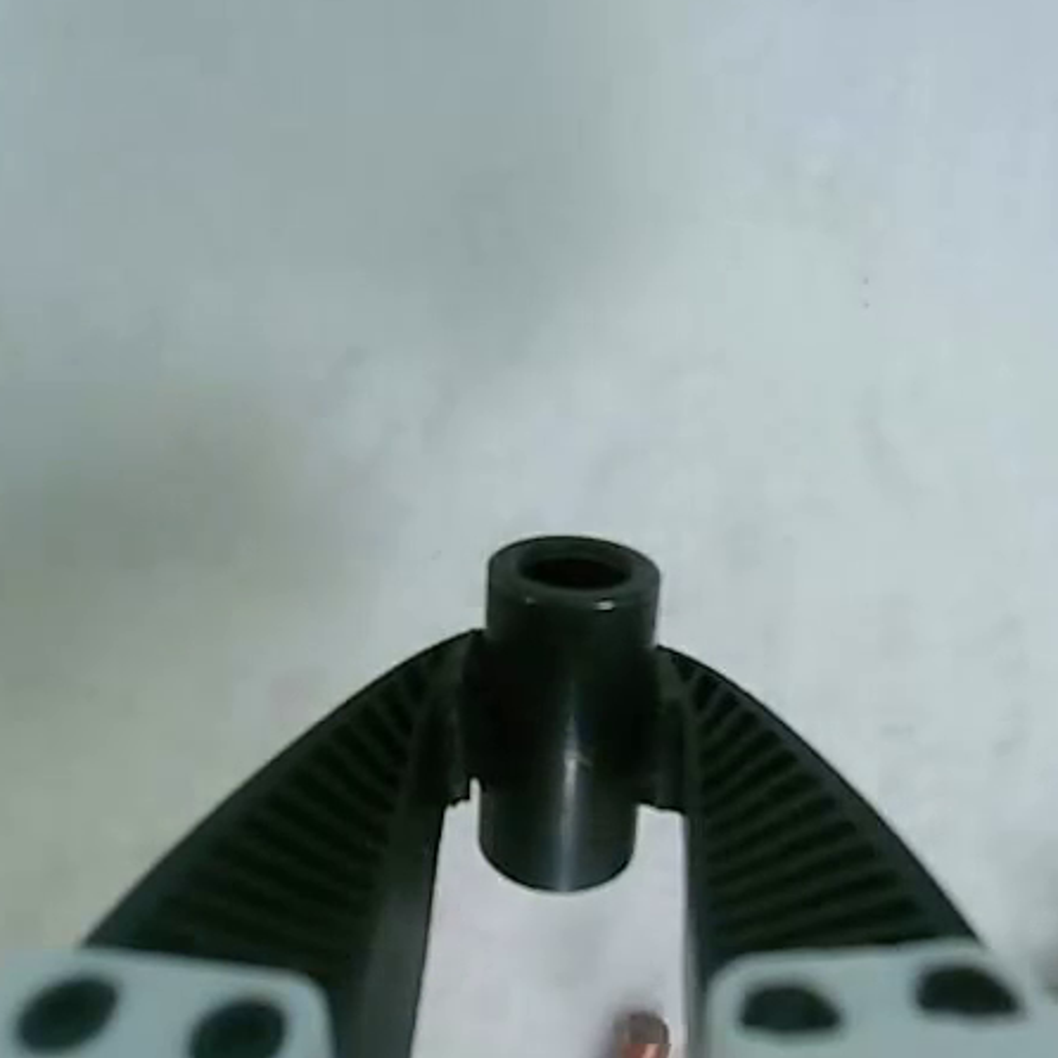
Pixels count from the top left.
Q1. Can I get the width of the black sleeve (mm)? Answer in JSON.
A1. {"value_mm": 22}

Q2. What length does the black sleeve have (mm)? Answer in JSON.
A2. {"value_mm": 42}

